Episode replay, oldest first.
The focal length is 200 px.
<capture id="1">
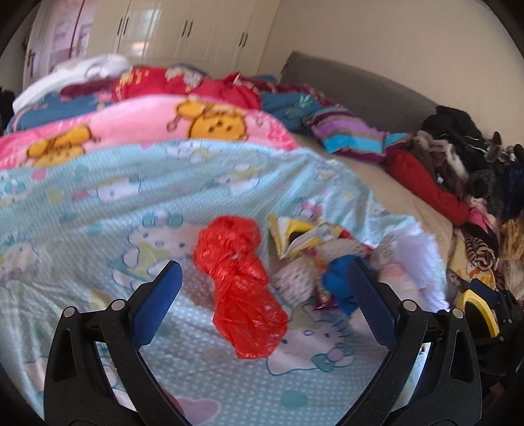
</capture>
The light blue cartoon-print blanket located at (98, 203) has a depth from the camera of twenty-one centimetres.
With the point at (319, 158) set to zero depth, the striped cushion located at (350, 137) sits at eleven centimetres.
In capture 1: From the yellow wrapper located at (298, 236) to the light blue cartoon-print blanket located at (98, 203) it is twenty-eight centimetres.
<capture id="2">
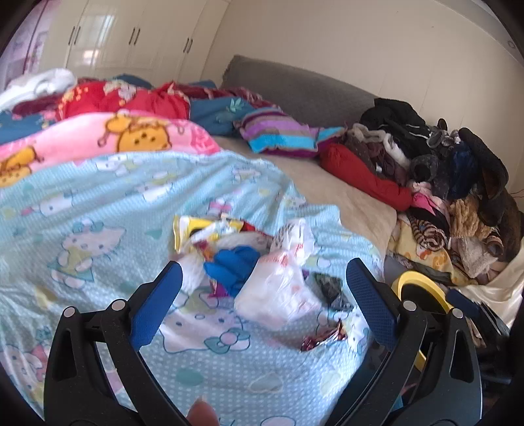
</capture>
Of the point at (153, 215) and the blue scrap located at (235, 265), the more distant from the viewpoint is the point at (153, 215).
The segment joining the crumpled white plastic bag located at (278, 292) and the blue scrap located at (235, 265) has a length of six centimetres.
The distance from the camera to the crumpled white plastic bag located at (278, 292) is sixteen centimetres.
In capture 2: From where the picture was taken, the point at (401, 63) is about one hundred eight centimetres away.
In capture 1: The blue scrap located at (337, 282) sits seventeen centimetres from the camera.
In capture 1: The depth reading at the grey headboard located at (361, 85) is one hundred thirty-four centimetres.
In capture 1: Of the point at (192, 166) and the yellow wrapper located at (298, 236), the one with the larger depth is the point at (192, 166).
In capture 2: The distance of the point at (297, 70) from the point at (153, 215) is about one hundred eighty-nine centimetres.
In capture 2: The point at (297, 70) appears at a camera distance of one hundred fifty-five centimetres.
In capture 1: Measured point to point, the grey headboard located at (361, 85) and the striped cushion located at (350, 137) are one hundred fourteen centimetres apart.
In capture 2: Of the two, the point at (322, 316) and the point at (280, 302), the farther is the point at (322, 316).
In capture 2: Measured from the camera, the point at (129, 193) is thirty-one centimetres away.
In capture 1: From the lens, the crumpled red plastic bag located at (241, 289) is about sixteen centimetres away.
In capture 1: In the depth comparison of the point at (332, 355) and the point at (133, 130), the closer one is the point at (332, 355).
